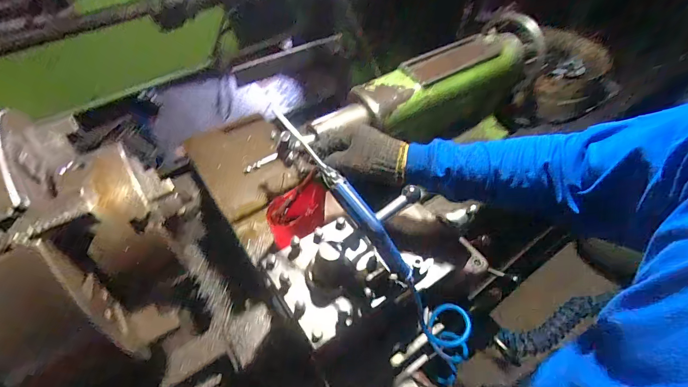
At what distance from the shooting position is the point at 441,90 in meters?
0.776

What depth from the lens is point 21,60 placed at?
138.0cm

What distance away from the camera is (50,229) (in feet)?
1.199

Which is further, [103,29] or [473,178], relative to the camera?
[103,29]

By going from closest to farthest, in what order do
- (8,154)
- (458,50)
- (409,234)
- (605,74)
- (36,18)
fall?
(8,154) → (409,234) → (458,50) → (605,74) → (36,18)

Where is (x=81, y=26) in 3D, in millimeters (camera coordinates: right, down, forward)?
(-959, -611, 1285)

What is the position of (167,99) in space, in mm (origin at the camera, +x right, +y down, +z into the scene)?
(-845, -448, 1683)

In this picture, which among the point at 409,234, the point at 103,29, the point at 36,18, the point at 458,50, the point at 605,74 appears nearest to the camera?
the point at 409,234

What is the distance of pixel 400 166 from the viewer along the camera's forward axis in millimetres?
524

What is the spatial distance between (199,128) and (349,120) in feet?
4.690

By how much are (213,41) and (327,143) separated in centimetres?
112.9

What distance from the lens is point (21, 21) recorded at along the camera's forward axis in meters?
1.239

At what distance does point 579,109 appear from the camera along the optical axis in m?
1.164

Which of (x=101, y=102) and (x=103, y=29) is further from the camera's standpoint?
(x=101, y=102)

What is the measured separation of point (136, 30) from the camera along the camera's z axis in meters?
1.436

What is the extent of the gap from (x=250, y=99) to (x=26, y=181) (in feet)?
5.476

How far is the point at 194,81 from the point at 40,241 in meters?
1.479

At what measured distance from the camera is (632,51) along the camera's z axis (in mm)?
1088

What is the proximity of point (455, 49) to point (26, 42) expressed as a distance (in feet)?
5.131

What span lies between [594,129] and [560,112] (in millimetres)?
819

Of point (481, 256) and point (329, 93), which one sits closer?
point (481, 256)

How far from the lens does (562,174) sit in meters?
0.462

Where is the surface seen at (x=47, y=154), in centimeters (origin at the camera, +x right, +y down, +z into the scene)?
(-41.2, -5.4, 48.8)
